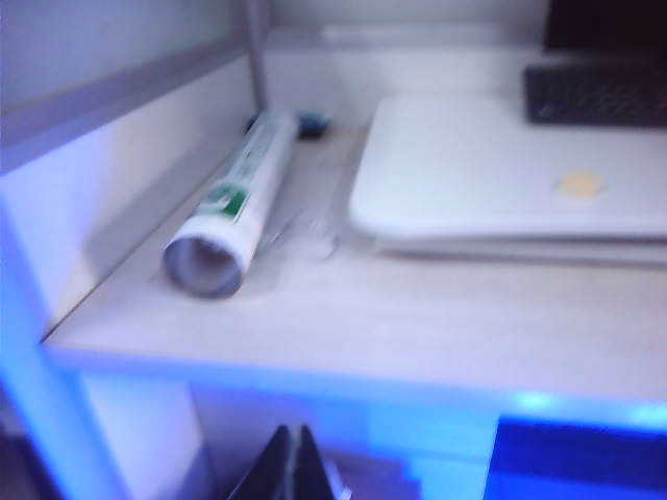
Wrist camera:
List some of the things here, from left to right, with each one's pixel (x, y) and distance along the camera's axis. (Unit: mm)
white cardboard tube: [211, 254]; 420 mm
clear plastic object: [304, 236]; 513 mm
dark blue object: [313, 125]; 809 mm
white laptop: [461, 173]; 508 mm
dark blue object: [542, 460]; 1064 mm
yellow round sticker: [579, 184]; 454 mm

